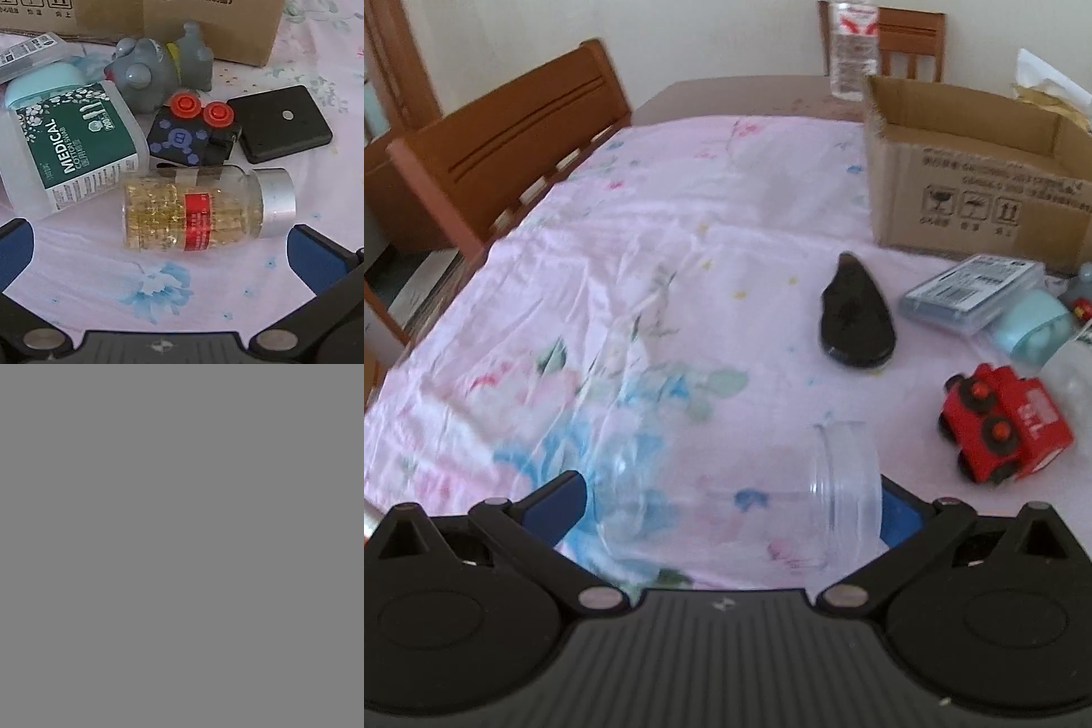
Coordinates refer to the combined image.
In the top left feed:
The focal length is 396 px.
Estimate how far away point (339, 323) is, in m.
0.06
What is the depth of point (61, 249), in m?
0.22
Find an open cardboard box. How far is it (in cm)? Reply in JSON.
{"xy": [133, 3], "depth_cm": 27.2}
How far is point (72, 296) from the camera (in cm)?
20.5
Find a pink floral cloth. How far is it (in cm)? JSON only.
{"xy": [360, 87], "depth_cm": 29.9}
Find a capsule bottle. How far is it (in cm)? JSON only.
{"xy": [206, 206], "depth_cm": 19.3}
